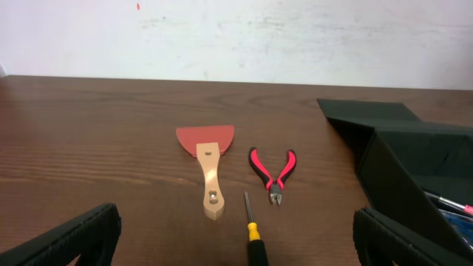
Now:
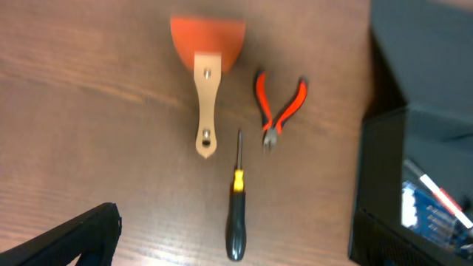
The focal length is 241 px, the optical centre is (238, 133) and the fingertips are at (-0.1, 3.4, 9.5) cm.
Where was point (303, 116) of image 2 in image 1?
[300, 175]
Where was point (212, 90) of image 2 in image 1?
[214, 163]
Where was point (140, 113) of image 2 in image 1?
[148, 191]
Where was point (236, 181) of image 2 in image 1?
[251, 232]
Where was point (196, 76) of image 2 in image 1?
[199, 157]
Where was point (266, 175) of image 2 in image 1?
[281, 227]
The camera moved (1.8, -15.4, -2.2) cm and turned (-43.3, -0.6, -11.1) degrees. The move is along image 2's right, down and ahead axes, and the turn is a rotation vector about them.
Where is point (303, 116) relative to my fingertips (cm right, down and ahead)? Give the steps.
Match in image 1: (300, 175)
Lens distortion: small
Corrected for the turn = (300, 175) rotated by (43.3, 0.6, 11.1) degrees = (322, -10)
Shift in y = -10 − 116 = -126 px
Pixels from centre = -10 − 133 = -143 px
Depth = (focal length × move down − pixels from centre × move ahead) / shift = (241 × (-15.4) − (-143) × (-2.2)) / (-126) = (-3711.4 − 314.6) / (-126) = -4026 / (-126) = 32.0 cm
Right of the camera = (x − centre x) × depth / focal length = (303 − 238) × 32.0 / 241 = 8.6 cm
Down from the camera = (y − centre y) × depth / focal length = (116 − 133) × 32.0 / 241 = -2.3 cm
From the fingertips = (right, down, depth) − fingertips = (8.6, -2.3, 32.0) − (-0.1, 3.4, 9.5) = (8.7, -5.7, 22.5) cm
Between the fingers? no
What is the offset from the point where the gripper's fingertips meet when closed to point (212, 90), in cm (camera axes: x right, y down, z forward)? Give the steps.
Match in image 1: (214, 163)
Lens distortion: small
Corrected for the turn = (214, 163) rotated by (43.3, 0.6, 11.1) degrees = (226, -49)
Shift in y = -49 − 90 = -139 px
Pixels from centre = -49 − 133 = -182 px
Depth = (focal length × move down − pixels from centre × move ahead) / shift = (241 × (-15.4) − (-182) × (-2.2)) / (-139) = (-3711.4 − 400.4) / (-139) = -4111.8 / (-139) = 29.6 cm
Right of the camera = (x − centre x) × depth / focal length = (212 − 238) × 29.6 / 241 = -3.2 cm
Down from the camera = (y − centre y) × depth / focal length = (90 − 133) × 29.6 / 241 = -5.3 cm
From the fingertips = (right, down, depth) − fingertips = (-3.2, -5.3, 29.6) − (-0.1, 3.4, 9.5) = (-3.1, -8.7, 20.1) cm
Between the fingers? no
